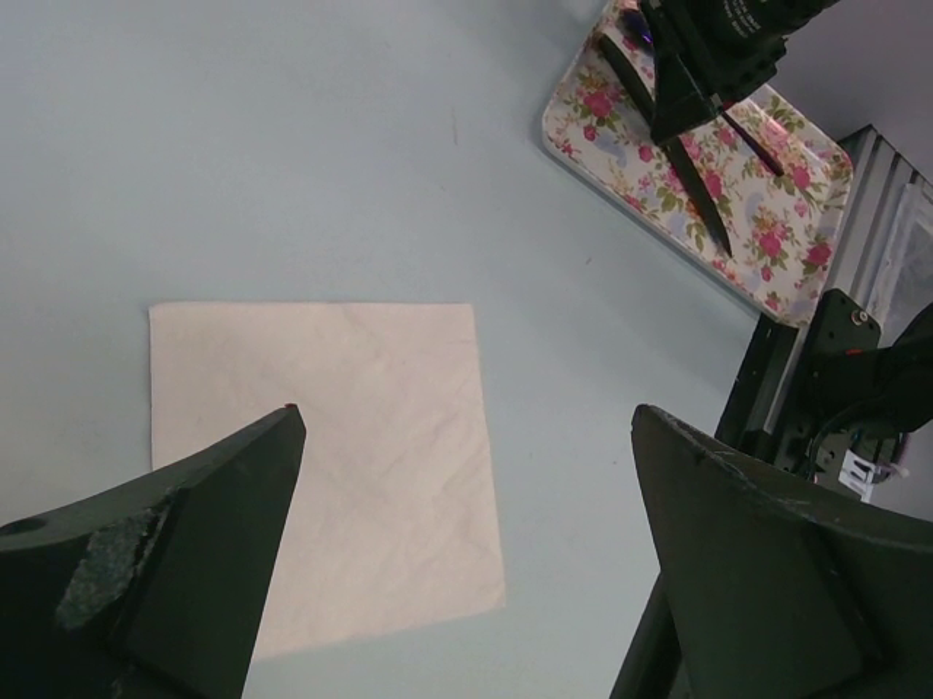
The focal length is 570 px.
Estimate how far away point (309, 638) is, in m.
0.324
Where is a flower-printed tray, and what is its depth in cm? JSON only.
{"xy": [782, 222], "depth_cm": 52.5}
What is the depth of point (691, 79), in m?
0.408
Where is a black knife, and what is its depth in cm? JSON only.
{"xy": [694, 188], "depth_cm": 48.9}
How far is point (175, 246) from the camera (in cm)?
33.8
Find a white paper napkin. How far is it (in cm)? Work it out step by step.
Location: (389, 542)
Edges: (304, 304), (342, 640)
Span in pixels = sqrt((342 - 304)^2 + (640 - 304)^2) = 338 px
Actual span ≈ 20.3 cm
Distance = focal length * actual span / span in pixels = 570 * 20.3 / 338 = 34.2 cm
